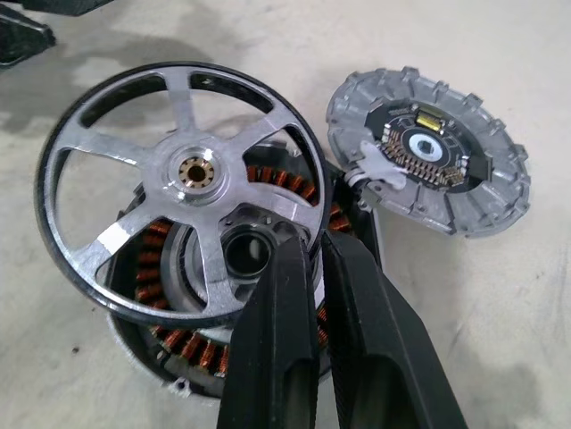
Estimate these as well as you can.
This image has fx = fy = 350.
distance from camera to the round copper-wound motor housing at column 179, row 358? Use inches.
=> 4.4 in
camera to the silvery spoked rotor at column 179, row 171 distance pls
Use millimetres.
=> 97 mm
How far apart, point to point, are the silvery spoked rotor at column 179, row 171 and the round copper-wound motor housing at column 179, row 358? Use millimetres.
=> 60 mm
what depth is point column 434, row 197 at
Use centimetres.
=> 13.2 cm
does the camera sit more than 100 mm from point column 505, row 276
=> yes
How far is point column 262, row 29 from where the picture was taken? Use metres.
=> 0.215 m
